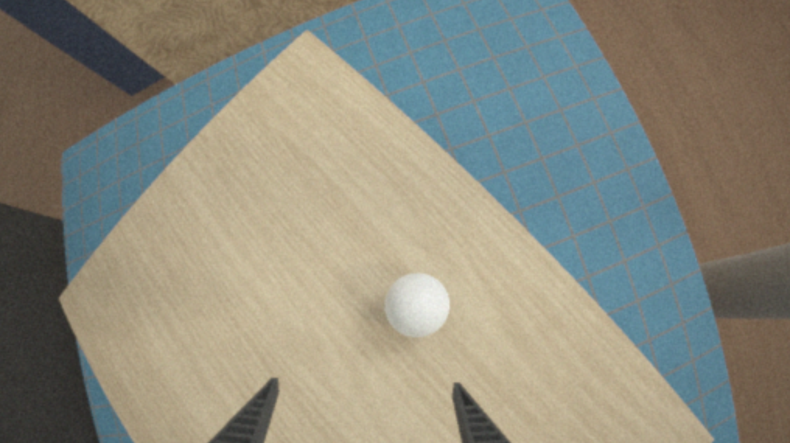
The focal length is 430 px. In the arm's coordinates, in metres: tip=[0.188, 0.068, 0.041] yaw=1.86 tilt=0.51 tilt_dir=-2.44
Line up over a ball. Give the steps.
Ball: pixel (417, 305)
Where the gripper would land: (409, 351)
Offset right in the image: about 0.008 m
Offset up in the image: about 0.032 m
Image right, in the arm's axes = (cos(yaw), sin(yaw)) = (cos(1.86), sin(1.86)) = (-0.285, 0.958)
Image up, in the arm's axes = (-sin(yaw), cos(yaw)) = (-0.958, -0.285)
Move = offset right * image right + offset up * image up = 0.008 * (-0.285, 0.958) + 0.032 * (-0.958, -0.285) = (-0.033, -0.001) m
Goal = tip + move = (0.188, 0.068) + (-0.033, -0.001) = (0.155, 0.067) m
Distance to move = sqrt((-0.033)^2 + (-0.001)^2) = 0.033 m
Lined up before the move (within 0.02 m)? 0.033 >= 0.02, so no
